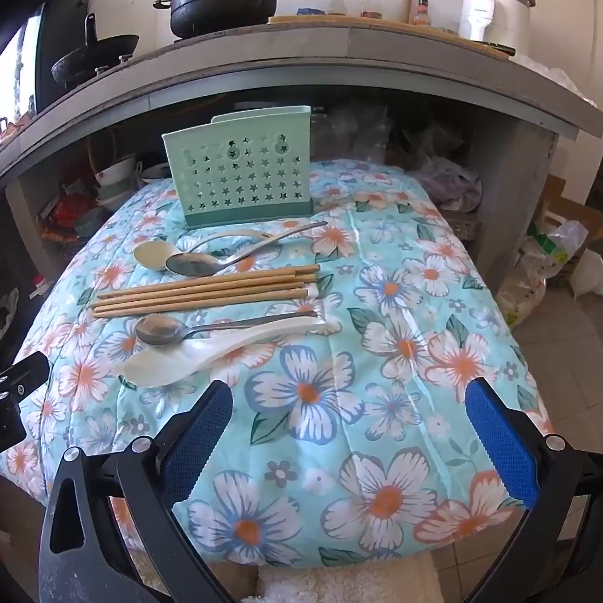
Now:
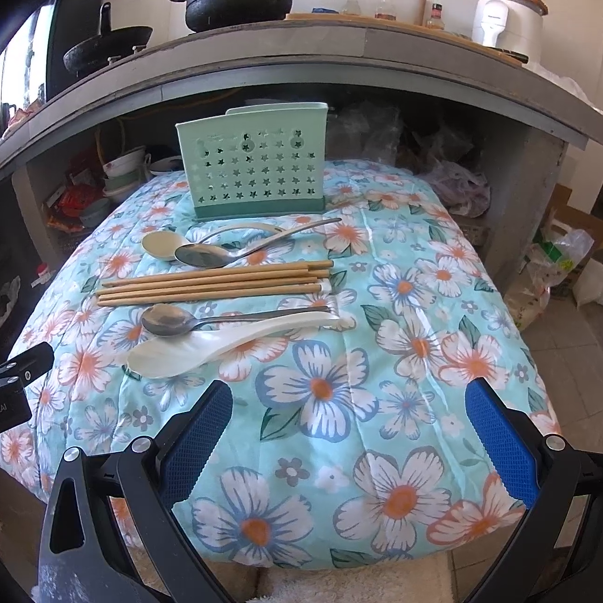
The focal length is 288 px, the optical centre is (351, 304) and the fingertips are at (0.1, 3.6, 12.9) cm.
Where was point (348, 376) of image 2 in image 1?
[334, 380]
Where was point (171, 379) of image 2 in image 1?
[165, 387]
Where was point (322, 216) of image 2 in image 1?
[310, 219]
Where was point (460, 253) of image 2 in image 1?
[449, 251]
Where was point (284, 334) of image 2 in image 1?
[272, 340]
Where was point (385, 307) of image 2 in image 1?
[371, 309]
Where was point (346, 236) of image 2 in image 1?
[333, 239]
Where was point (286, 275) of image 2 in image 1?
[274, 281]
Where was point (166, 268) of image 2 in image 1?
[158, 278]
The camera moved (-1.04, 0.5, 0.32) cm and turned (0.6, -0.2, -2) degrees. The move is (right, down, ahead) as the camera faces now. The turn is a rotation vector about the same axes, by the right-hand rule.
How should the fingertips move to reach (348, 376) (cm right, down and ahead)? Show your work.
Match in image 1: (334, 380)
Lens distortion: small
With the camera's turn undone = (334, 380) rotated by (-0.6, 0.2, 2) degrees = (332, 383)
Parallax in x = 332 - 348 = -16 px
Pixels from centre = 332 - 351 = -19 px
Depth = (focal length * move right - pixels from centre * move ahead) / parallax = (288 * (-1.04) - (-19) * 0.32) / (-16) = (-299.52 - (-6.08)) / (-16) = -293.44 / (-16) = 18.3 cm
Right of the camera = (x - centre x) * depth / focal length = (348 - 351) * 18.3 / 288 = -0.2 cm
Down from the camera = (y - centre y) * depth / focal length = (376 - 304) * 18.3 / 288 = 4.6 cm
Offset = (right, down, depth) - fingertips = (-0.2, 4.6, 18.3) - (0.1, 3.6, 12.9) = (-0.3, 1.0, 5.4) cm
Is that point where the fingertips would close? no
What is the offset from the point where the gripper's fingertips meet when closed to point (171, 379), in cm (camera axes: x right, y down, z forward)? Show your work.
Match in image 1: (165, 387)
Lens distortion: too large to triangulate
Depth by eye ~ 16.3 cm
Right of the camera ~ -12.2 cm
Down from the camera ~ 5.0 cm
Offset = (right, down, depth) - fingertips = (-12.2, 5.0, 16.3) - (0.1, 3.6, 12.9) = (-12.3, 1.4, 3.4) cm
Is that point where the fingertips would close? no
